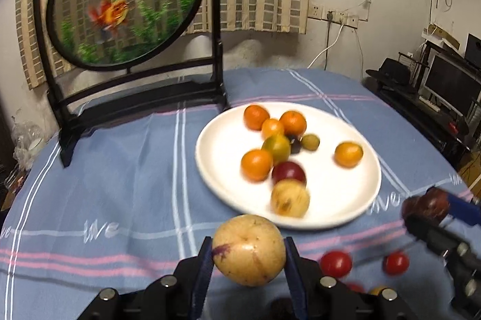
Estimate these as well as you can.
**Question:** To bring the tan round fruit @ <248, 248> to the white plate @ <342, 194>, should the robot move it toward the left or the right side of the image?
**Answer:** right

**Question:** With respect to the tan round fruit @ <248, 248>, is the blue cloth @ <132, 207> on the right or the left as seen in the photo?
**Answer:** left

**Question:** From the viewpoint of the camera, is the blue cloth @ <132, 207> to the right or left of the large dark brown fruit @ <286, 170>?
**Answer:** left

